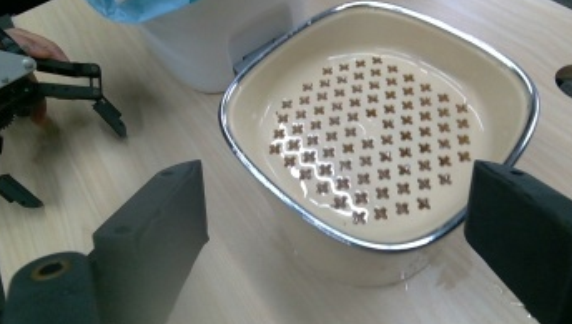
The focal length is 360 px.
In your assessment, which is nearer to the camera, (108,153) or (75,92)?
(75,92)

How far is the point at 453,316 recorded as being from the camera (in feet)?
0.790

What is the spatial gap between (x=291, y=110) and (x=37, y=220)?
265mm

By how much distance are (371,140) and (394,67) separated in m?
0.060

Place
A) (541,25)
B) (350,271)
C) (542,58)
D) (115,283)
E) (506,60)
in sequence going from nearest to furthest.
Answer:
(115,283)
(506,60)
(350,271)
(542,58)
(541,25)

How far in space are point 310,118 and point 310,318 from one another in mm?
142

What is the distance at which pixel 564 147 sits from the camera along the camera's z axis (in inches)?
11.50

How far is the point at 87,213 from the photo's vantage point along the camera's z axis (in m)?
0.328

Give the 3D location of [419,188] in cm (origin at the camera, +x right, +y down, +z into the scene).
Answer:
(7.0, 1.4, 18.6)

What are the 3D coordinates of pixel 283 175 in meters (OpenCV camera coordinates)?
(-0.001, 0.007, 0.200)

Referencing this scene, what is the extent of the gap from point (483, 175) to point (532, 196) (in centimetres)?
1.5

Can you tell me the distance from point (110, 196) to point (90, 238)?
1.55 inches

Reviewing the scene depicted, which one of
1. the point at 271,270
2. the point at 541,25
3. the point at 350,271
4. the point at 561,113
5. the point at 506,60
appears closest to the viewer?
the point at 506,60

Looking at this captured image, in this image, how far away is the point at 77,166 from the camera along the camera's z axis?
35.8 cm

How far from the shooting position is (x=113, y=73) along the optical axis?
0.422 meters

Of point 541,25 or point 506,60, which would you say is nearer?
point 506,60

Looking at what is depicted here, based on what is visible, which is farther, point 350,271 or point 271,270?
point 271,270

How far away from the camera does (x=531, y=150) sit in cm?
29.5

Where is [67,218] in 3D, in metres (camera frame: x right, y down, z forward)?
(-0.193, 0.050, 0.329)

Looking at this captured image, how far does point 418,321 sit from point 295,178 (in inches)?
5.47

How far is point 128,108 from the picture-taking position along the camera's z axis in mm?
389

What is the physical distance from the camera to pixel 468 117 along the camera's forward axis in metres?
0.202

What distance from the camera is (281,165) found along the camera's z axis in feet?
0.667
